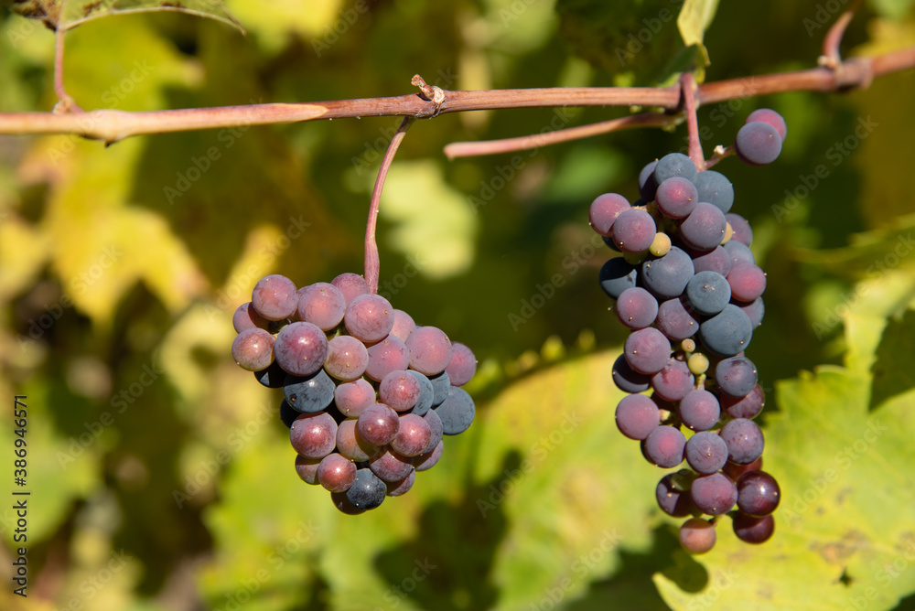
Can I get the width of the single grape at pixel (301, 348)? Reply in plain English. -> The single grape at pixel (301, 348) has a width of 1.3 cm.
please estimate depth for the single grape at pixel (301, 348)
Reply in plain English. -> The single grape at pixel (301, 348) lies at roughly 23.7 cm from the camera.
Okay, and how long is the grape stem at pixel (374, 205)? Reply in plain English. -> The longest measurement of the grape stem at pixel (374, 205) is around 4.4 cm.
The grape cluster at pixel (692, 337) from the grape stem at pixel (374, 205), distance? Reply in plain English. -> From the grape cluster at pixel (692, 337) to the grape stem at pixel (374, 205) it is 9.0 cm.
